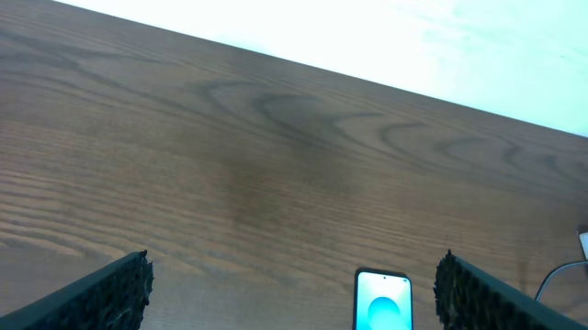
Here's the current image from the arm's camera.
Prompt: What is the distance that the fingertips are from the phone at 382,305?
Response: about 0.327 m

